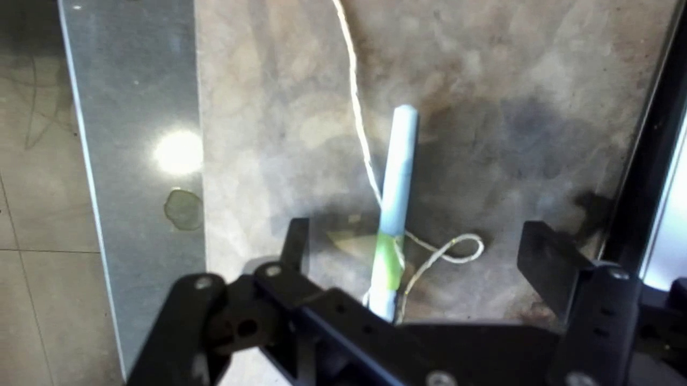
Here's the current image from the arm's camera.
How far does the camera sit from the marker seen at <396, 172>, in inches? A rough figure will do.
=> 6 inches
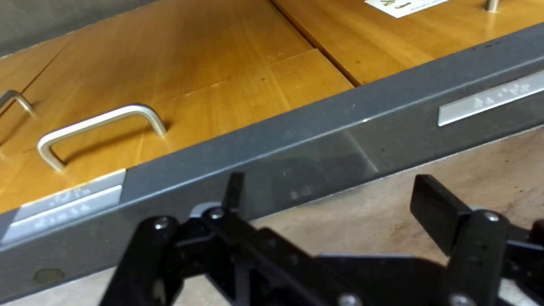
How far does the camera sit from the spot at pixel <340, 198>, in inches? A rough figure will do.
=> 9 inches
